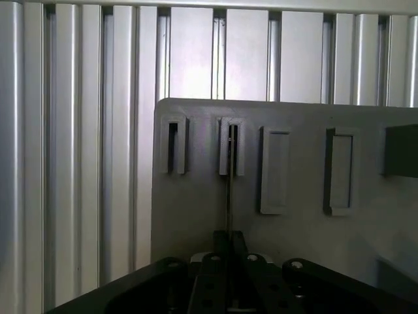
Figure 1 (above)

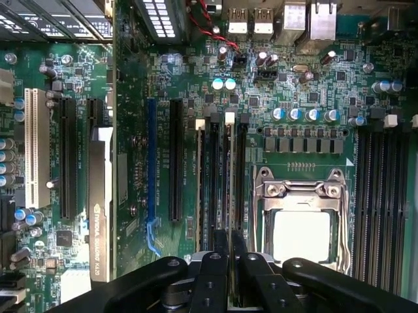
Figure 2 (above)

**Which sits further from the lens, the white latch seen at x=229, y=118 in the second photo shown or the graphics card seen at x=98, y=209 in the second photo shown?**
the white latch

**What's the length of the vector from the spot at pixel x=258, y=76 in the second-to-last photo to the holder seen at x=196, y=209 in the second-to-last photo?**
103 millimetres

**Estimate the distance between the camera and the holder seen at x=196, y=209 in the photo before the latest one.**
176 millimetres

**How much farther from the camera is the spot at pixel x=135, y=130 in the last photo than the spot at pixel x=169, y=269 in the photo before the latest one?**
59 millimetres

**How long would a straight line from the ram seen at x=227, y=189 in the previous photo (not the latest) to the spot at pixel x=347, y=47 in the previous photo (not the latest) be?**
135 millimetres

